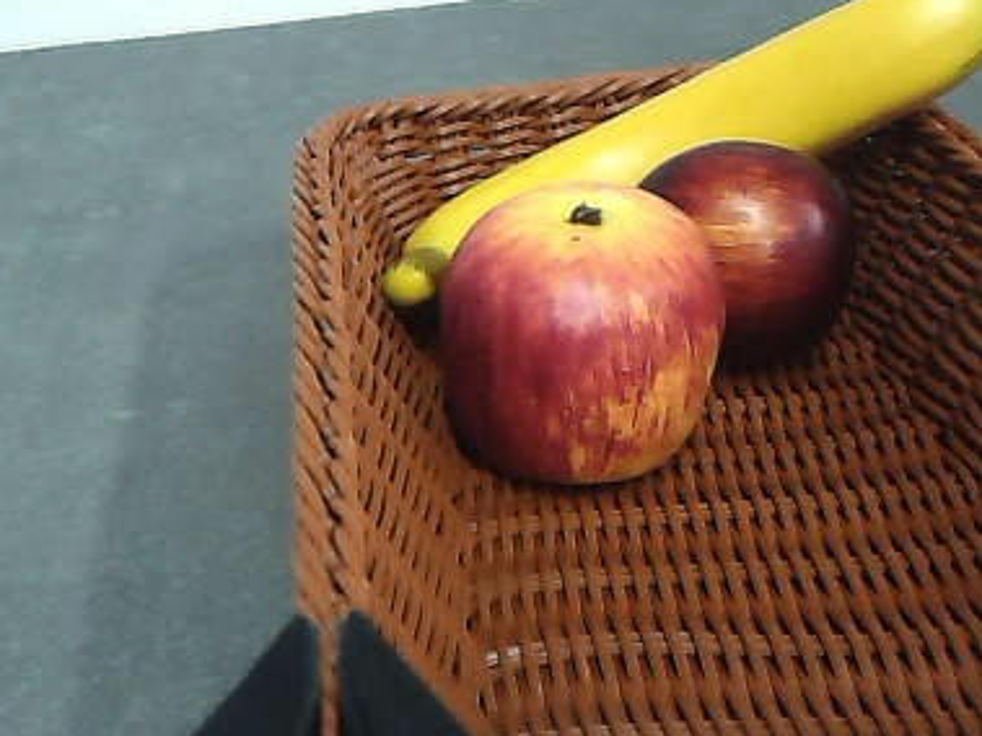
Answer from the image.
Check whether the red-and-yellow apple at (579, 301) measures more than 4 inches from side to side.
Options: No | Yes
No

How far from the camera would you say the wicker basket at (825, 651) is?
Options: 10.0 inches | 19.3 inches
10.0 inches

What's the depth to the red-and-yellow apple at (579, 301)?
Options: 10.5 inches | 15.9 inches
10.5 inches

